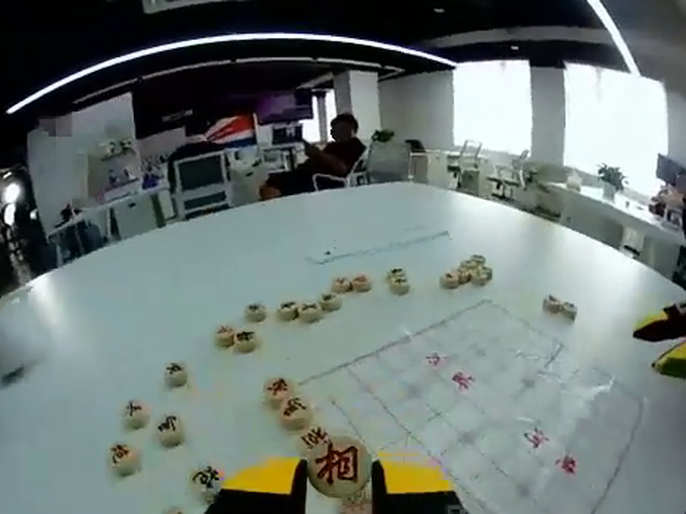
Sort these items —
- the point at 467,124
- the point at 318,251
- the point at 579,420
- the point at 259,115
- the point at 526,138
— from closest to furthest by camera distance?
the point at 579,420 < the point at 318,251 < the point at 259,115 < the point at 526,138 < the point at 467,124

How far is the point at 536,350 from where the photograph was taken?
272 mm

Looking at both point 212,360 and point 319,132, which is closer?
point 212,360

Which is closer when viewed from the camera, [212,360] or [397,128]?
[212,360]

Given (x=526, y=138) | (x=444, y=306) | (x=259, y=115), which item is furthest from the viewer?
(x=526, y=138)

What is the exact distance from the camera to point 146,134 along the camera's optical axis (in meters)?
4.430

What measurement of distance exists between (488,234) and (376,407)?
1.728ft

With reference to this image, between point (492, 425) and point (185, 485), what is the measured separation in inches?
9.24

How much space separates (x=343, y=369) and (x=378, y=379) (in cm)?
3.4

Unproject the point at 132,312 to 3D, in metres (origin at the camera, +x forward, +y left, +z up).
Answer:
(0.380, 0.313, -0.067)

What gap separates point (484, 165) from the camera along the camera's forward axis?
4.179 meters

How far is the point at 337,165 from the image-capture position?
2.393 m

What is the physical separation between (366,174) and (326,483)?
10.356 feet

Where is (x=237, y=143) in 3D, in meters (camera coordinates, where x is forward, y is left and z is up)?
(5.640, 2.032, 2.347)

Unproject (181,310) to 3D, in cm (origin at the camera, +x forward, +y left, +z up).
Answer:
(37.6, 22.0, -6.5)

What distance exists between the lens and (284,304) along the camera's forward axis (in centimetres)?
35.4

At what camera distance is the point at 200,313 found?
1.197 feet

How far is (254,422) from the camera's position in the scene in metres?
0.208

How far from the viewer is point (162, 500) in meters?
0.134

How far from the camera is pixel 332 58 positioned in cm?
476.1

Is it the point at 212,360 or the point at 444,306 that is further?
the point at 444,306

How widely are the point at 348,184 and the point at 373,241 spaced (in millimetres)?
2035

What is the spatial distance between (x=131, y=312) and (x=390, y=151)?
9.740 ft
